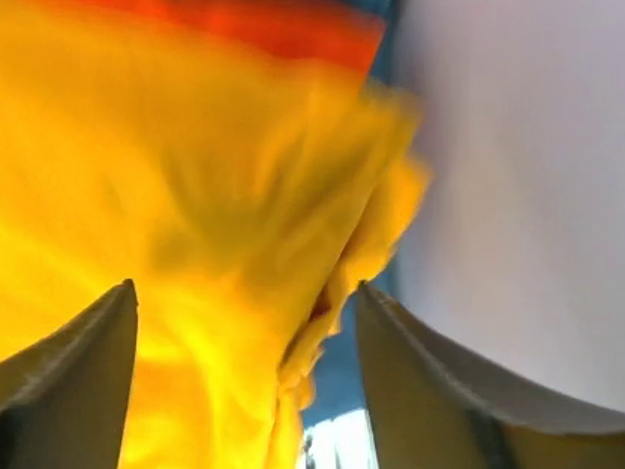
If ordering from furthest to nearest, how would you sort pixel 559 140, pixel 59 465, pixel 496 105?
pixel 496 105 > pixel 559 140 > pixel 59 465

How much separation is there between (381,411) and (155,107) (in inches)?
4.12

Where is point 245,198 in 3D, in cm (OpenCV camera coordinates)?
(-2.1, -1.1, 18.1)

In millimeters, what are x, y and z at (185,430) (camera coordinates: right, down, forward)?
(-44, 68, 201)

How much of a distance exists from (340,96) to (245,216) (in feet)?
0.153

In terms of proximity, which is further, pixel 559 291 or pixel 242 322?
pixel 242 322

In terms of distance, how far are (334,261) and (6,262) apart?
10.1 centimetres

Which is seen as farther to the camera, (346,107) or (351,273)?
(351,273)

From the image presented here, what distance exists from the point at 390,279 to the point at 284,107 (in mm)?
138

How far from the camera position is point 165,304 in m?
0.185

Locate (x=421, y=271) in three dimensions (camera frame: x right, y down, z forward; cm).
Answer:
(4.6, 1.6, 25.5)

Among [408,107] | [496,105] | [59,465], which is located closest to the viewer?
[59,465]

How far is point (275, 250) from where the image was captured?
187 mm

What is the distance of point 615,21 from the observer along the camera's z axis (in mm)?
118

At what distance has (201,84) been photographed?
170 mm

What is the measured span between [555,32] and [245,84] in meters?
0.083

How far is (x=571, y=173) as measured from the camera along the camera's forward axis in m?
0.143

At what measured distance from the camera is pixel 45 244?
0.551 ft

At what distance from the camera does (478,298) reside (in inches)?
8.28

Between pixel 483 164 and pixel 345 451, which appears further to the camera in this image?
pixel 345 451

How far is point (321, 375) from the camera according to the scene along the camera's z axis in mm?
287

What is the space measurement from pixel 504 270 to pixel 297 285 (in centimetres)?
6.4

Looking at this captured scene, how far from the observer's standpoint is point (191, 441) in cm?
20.2
